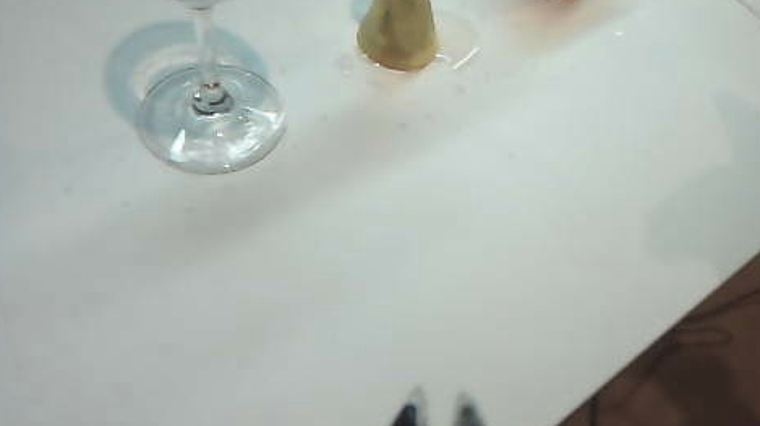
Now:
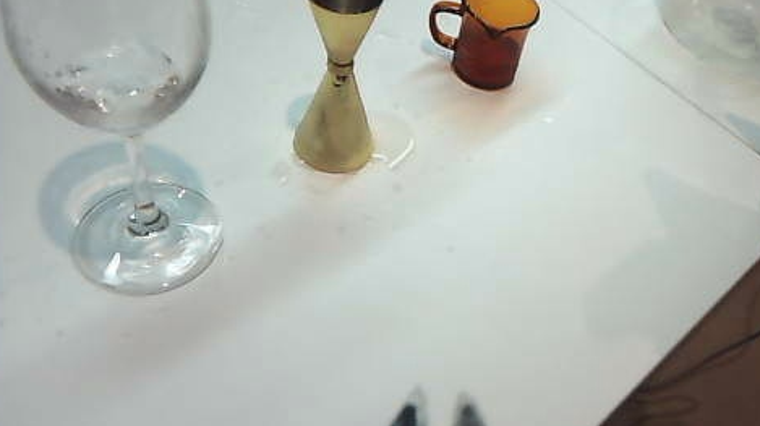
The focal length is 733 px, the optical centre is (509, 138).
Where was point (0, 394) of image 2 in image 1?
[65, 258]
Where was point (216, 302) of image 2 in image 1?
[277, 187]
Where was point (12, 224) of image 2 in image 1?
[78, 94]
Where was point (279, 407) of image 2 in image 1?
[336, 294]
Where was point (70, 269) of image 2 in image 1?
[135, 143]
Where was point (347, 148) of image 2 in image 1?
[411, 44]
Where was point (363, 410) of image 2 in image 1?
[418, 304]
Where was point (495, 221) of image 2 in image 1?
[557, 131]
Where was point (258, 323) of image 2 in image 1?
[317, 211]
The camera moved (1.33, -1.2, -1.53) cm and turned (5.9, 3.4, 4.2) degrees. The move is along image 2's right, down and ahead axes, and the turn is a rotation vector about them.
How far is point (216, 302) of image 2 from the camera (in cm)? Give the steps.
In image 1: (277, 187)
Lens distortion: small
With the camera's turn undone = (277, 187) rotated by (-5.9, -3.4, -4.2) degrees = (232, 285)
Shift in y = 285 − 302 = -17 px
Pixels from centre = 285 − 138 = 147 px
Depth = (focal length × move down − pixels from centre × move ahead) / shift = (733 × (-1.2) − 147 × (-1.53)) / (-17) = (-879.6 − (-224.91)) / (-17) = -654.69 / (-17) = 38.5 cm
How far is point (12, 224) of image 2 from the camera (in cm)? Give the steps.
In image 1: (78, 94)
Lens distortion: small
With the camera's turn undone = (78, 94) rotated by (-5.9, -3.4, -4.2) degrees = (17, 204)
Shift in y = 204 − 224 = -20 px
Pixels from centre = 204 − 138 = 66 px
Depth = (focal length × move down − pixels from centre × move ahead) / shift = (733 × (-1.2) − 66 × (-1.53)) / (-20) = (-879.6 − (-100.98)) / (-20) = -778.62 / (-20) = 38.9 cm
